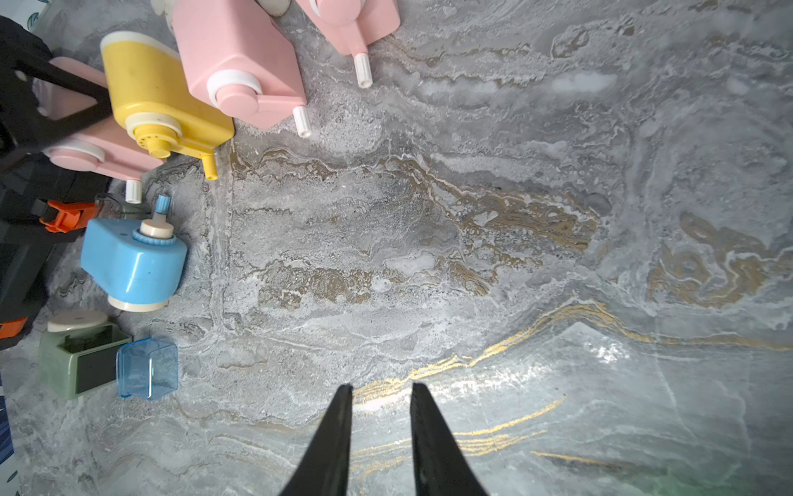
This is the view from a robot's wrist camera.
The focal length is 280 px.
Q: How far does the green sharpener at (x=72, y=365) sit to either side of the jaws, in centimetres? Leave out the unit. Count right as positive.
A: -32.8
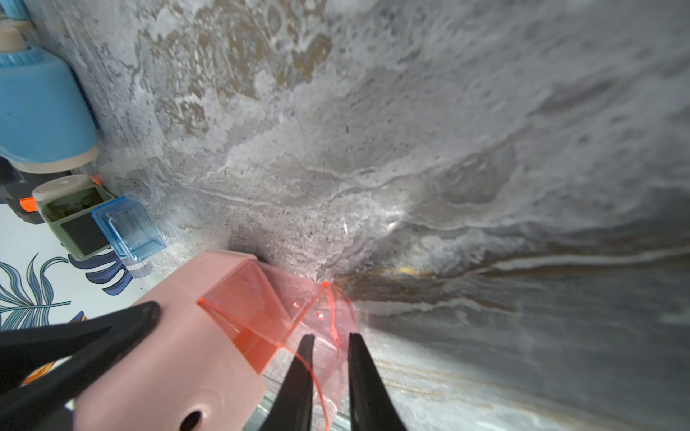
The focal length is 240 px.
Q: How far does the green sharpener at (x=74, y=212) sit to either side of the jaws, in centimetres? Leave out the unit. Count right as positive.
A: -28.5
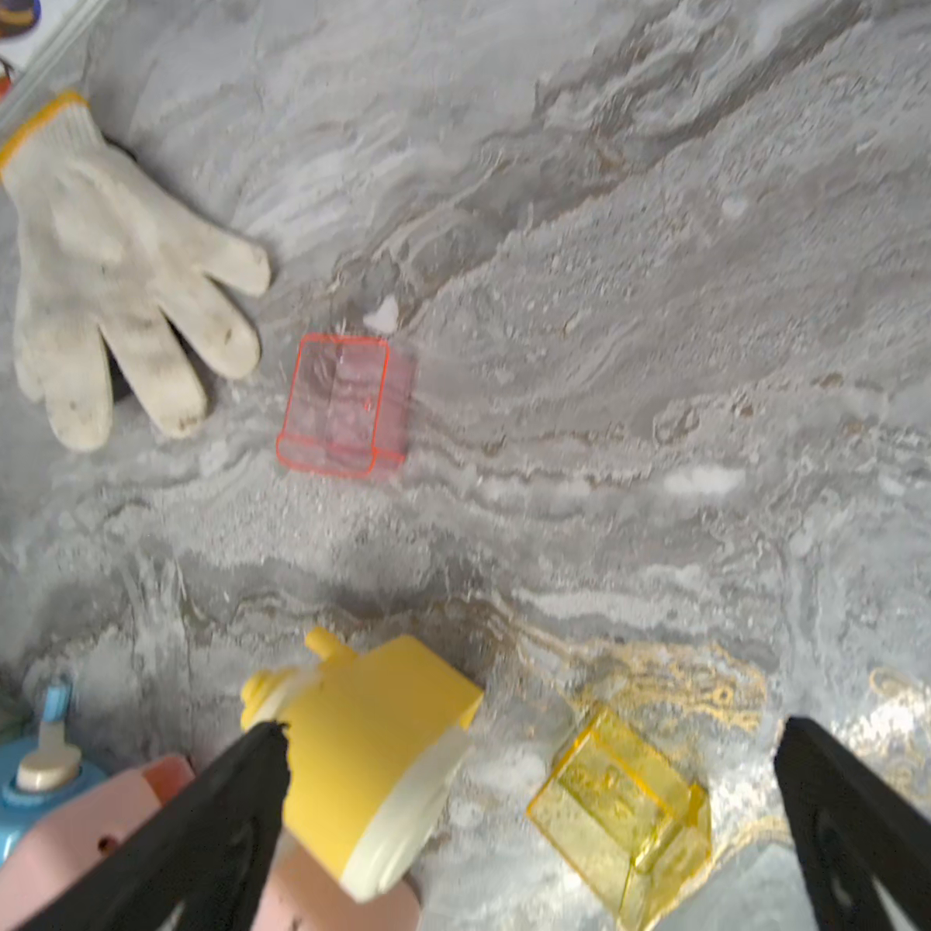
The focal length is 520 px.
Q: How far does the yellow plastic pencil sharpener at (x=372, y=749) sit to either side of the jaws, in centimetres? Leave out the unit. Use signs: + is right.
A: -6.0
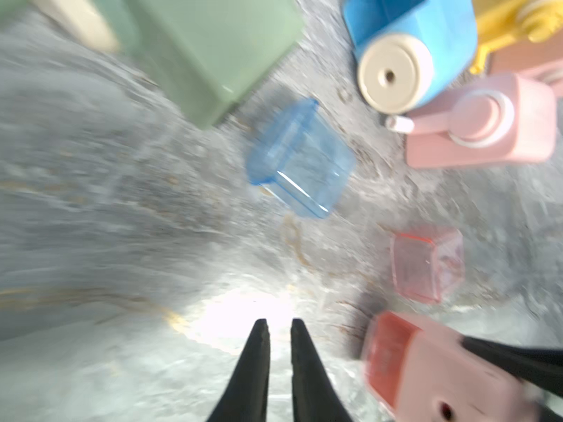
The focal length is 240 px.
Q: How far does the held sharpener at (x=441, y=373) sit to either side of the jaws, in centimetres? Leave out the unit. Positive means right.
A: +9.5
